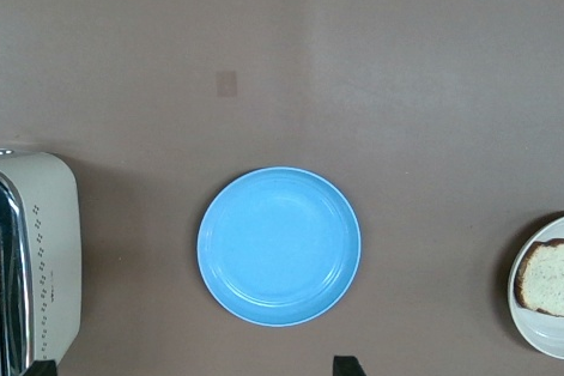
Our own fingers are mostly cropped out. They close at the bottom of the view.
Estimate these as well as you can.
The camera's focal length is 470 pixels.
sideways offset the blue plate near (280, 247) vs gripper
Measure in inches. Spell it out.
Three inches to the right.
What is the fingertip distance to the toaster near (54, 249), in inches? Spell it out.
Thirteen inches.
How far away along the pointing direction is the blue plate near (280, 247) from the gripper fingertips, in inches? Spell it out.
Sixteen inches.
